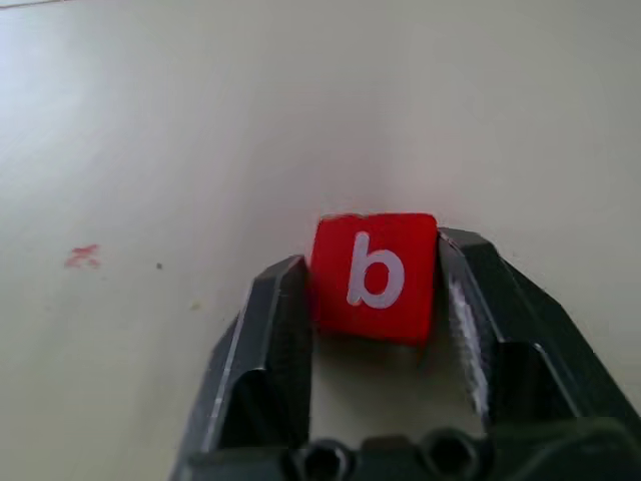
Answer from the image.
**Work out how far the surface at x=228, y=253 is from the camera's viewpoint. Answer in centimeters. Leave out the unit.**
12

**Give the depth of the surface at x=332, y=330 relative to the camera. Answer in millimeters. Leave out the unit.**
99

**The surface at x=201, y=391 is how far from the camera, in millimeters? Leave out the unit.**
66

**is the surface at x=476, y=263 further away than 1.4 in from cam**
Yes.

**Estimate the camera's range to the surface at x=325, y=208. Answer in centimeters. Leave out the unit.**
12

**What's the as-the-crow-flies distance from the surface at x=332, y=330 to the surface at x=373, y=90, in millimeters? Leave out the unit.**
82

